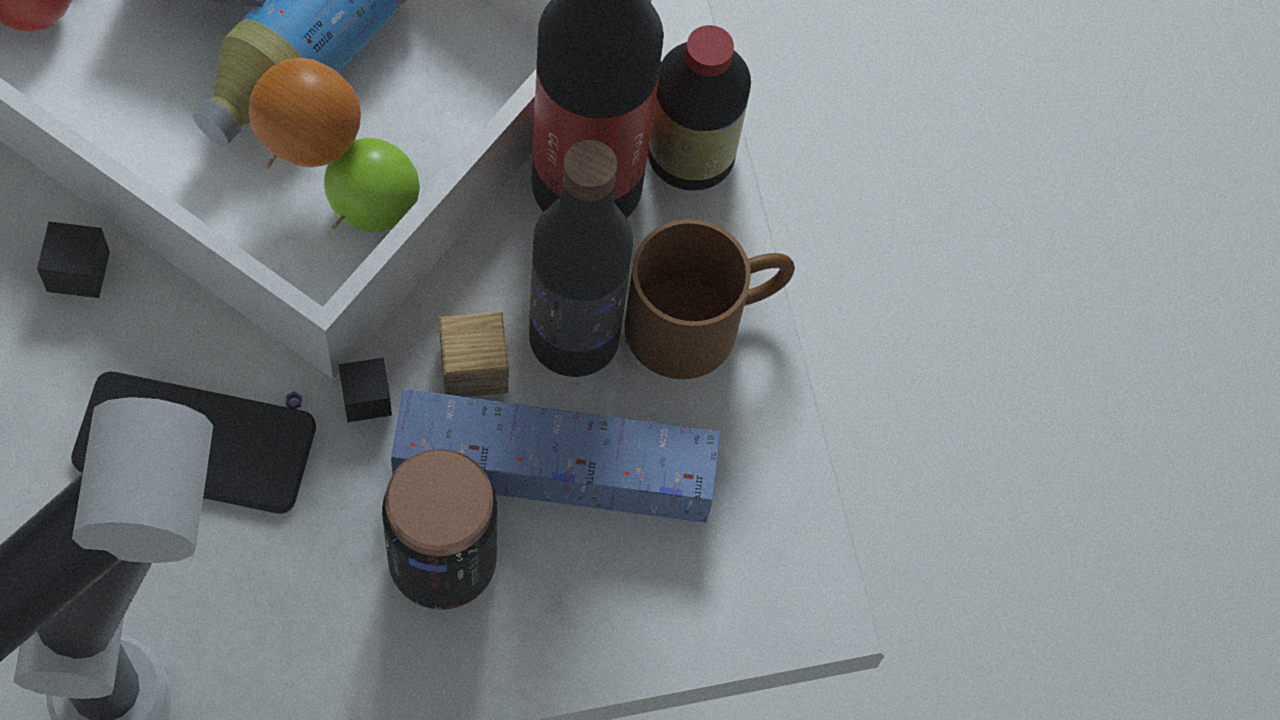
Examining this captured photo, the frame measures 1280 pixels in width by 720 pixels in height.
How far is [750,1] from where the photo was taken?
96.27 inches

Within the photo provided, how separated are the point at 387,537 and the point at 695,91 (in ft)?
1.142

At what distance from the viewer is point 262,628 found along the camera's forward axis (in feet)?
4.301

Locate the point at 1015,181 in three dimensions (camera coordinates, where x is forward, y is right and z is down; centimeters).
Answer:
(237.2, 41.7, -19.8)

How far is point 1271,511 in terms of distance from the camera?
2.230m

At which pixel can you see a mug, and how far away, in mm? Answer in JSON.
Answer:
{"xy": [693, 289], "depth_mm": 1421}

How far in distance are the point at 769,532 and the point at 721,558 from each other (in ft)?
0.118

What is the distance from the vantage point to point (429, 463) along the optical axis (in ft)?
4.073

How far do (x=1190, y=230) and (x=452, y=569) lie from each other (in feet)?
4.430

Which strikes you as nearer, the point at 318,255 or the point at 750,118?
the point at 318,255

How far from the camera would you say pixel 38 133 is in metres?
1.370

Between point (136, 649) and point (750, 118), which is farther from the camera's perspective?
point (750, 118)

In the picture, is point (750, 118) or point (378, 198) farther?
point (750, 118)

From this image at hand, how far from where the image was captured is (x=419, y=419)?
1.329m

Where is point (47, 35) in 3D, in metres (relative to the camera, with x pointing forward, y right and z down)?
(1.468, -0.408, -0.223)

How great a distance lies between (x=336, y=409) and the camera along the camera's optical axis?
137.3cm

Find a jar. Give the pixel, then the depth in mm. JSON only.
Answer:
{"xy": [440, 529], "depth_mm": 1225}

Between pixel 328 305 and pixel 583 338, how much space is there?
6.29 inches

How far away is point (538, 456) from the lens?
132.5 cm
